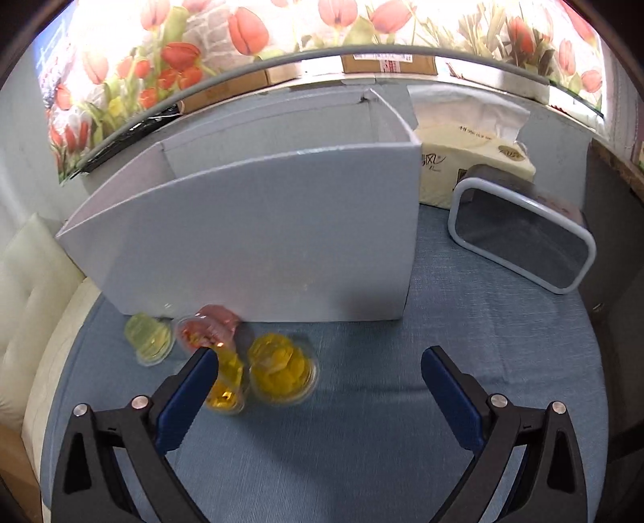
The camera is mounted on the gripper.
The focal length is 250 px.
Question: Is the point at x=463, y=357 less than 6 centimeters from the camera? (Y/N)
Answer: N

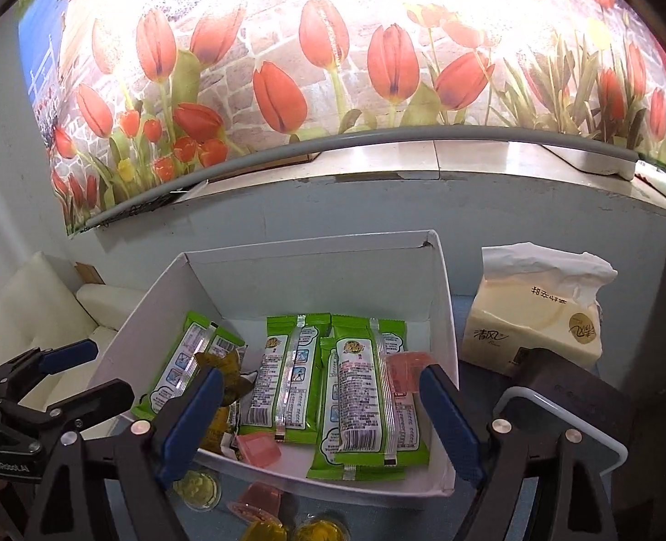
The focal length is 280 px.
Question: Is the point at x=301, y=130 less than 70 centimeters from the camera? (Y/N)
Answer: Y

